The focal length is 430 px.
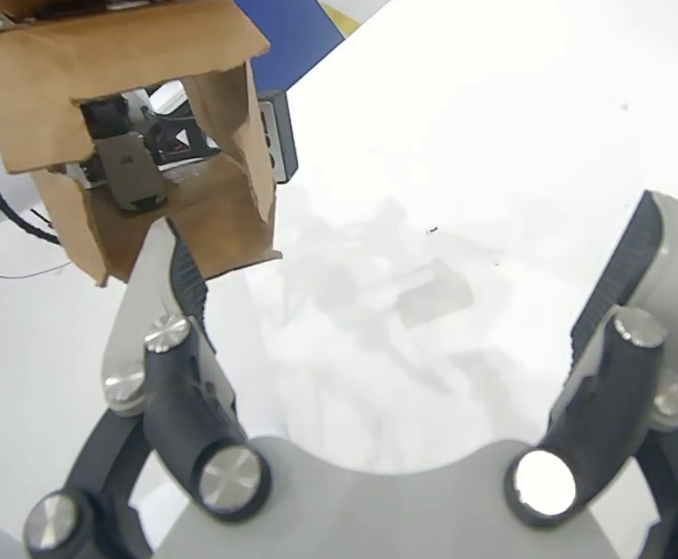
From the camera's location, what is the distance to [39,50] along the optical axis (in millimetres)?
118

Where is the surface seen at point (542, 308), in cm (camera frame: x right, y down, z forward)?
(15.5, 2.2, 31.5)

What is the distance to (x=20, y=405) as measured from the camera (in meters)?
2.498

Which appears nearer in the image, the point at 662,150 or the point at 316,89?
the point at 662,150

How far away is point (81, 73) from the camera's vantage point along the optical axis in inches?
4.65

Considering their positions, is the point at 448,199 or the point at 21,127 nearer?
the point at 21,127

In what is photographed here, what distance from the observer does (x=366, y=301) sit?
1.366 ft

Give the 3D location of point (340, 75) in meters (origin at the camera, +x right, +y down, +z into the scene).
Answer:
(0.007, -0.325, 0.643)

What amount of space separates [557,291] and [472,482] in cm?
29.1

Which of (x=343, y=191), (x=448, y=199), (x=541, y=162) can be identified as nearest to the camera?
(x=541, y=162)

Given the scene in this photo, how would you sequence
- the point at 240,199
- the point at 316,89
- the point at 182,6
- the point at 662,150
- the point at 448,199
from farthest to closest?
the point at 316,89 > the point at 448,199 > the point at 662,150 > the point at 240,199 > the point at 182,6

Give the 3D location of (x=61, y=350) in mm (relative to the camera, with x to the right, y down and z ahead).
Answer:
(-1500, 387, 2523)

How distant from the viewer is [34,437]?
7.467ft

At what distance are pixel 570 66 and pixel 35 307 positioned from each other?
11.442 ft

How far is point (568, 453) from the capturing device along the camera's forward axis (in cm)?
6.4

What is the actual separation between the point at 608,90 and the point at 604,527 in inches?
13.74

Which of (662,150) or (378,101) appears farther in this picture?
(378,101)

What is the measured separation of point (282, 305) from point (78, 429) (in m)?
2.057

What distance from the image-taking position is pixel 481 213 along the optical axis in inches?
15.00

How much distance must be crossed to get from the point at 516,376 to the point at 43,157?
0.302m

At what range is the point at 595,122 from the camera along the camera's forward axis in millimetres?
349

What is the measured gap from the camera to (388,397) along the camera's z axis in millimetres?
361

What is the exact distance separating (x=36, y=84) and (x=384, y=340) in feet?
1.043
